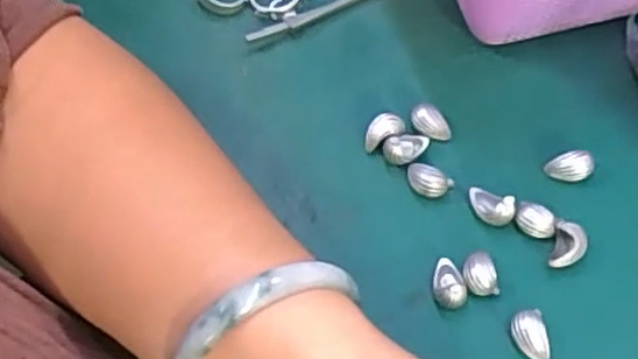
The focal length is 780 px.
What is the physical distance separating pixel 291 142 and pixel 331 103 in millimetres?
28

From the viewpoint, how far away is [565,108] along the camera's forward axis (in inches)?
13.72

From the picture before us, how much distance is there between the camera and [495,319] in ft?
1.00

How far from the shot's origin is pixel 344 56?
14.76 inches

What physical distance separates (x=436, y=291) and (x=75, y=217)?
138mm

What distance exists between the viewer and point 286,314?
0.23m

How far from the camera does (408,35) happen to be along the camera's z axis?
377 mm

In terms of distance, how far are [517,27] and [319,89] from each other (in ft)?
0.31

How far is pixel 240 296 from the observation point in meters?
0.24

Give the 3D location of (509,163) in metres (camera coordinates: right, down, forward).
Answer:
(0.082, -0.007, 0.336)

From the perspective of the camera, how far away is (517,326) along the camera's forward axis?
297 mm

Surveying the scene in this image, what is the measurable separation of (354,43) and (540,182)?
112 millimetres

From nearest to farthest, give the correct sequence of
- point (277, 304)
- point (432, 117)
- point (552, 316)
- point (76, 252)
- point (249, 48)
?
point (277, 304) < point (76, 252) < point (552, 316) < point (432, 117) < point (249, 48)

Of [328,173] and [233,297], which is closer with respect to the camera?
[233,297]

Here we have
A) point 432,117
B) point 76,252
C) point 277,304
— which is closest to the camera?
point 277,304

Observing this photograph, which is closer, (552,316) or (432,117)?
(552,316)

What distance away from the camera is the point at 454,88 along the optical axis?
0.36 m

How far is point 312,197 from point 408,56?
88 mm

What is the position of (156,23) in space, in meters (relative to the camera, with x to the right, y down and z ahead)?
(-0.081, -0.078, 0.387)

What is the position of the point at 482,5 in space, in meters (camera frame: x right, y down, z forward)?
(0.066, -0.070, 0.313)

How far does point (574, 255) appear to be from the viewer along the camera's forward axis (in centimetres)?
30.7

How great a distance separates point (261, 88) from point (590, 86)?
0.500 ft

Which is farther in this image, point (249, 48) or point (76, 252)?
point (249, 48)
